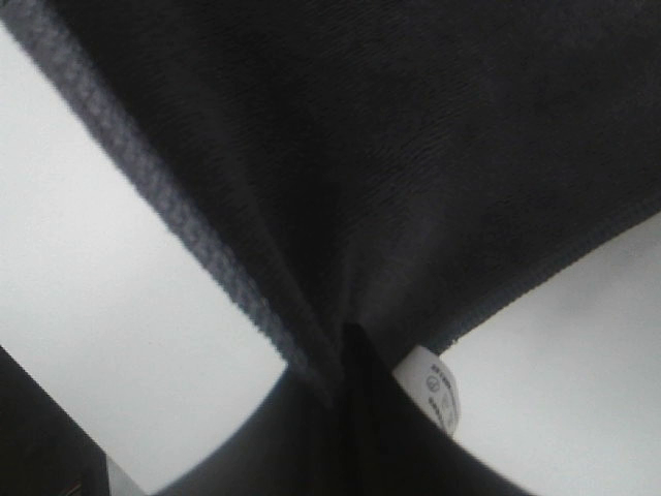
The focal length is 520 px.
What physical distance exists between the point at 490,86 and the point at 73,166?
169 mm

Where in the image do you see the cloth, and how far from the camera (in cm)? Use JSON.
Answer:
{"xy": [413, 155], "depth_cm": 15.2}

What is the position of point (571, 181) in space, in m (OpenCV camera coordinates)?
(0.069, -0.014, 0.150)

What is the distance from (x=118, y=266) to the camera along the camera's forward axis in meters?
0.226

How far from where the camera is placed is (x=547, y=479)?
186mm

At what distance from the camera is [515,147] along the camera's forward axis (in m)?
0.152

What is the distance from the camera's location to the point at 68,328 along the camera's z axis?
24.9 cm

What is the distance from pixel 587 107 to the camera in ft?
0.478

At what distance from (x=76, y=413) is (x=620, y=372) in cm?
24.8

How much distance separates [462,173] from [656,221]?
0.189 feet

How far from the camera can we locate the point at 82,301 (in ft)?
0.788

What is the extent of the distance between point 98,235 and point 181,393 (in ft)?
0.261

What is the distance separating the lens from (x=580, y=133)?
148 mm

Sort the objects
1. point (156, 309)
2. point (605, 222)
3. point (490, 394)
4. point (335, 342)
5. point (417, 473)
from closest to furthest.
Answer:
1. point (417, 473)
2. point (335, 342)
3. point (605, 222)
4. point (490, 394)
5. point (156, 309)

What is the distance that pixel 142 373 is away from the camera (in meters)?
0.241

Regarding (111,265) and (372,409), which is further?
(111,265)

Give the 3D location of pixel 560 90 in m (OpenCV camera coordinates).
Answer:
(0.065, -0.039, 0.147)

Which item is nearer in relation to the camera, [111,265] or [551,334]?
[551,334]
